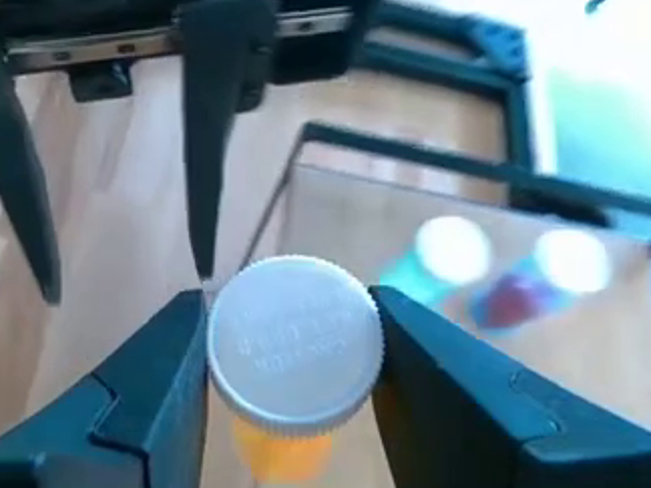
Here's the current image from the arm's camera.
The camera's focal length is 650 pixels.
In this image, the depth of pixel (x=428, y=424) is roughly 0.082 m.
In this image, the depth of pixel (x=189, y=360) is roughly 0.080 m.
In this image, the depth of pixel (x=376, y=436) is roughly 0.275 m.
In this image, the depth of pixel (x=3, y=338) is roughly 0.377 m.
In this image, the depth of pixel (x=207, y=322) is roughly 0.092 m.
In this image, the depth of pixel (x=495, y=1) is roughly 0.642 m.
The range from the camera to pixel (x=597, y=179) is 1.798 m.
